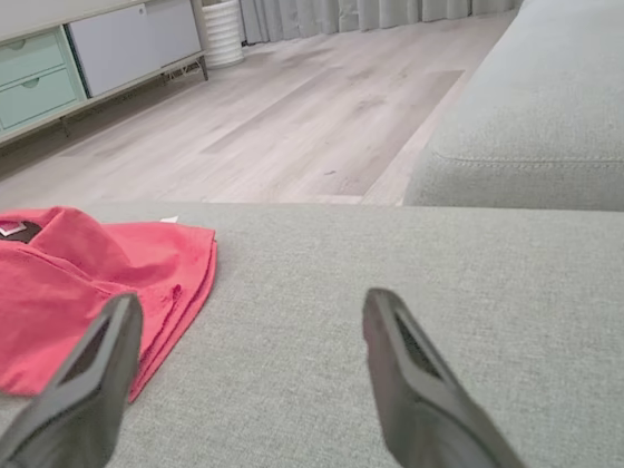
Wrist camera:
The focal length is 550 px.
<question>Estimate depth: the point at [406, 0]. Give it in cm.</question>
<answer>About 366cm from the camera.</answer>
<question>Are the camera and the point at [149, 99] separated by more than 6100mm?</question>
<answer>No</answer>
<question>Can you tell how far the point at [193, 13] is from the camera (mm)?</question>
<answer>The depth is 3032mm.</answer>
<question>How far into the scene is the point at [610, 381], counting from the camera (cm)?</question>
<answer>Approximately 23cm.</answer>
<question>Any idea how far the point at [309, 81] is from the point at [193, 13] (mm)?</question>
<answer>Roughly 890mm.</answer>
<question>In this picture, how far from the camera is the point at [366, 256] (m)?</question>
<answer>0.35m from the camera.</answer>
